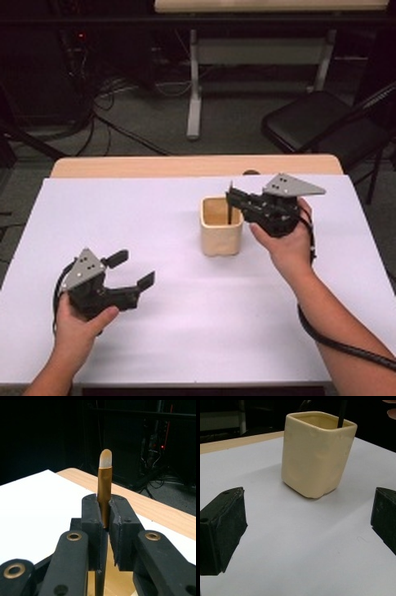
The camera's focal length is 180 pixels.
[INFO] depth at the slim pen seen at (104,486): 10 cm
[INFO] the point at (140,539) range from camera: 7 cm
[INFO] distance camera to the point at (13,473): 127 cm
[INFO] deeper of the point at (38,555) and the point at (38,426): the point at (38,426)
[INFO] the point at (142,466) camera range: 172 cm
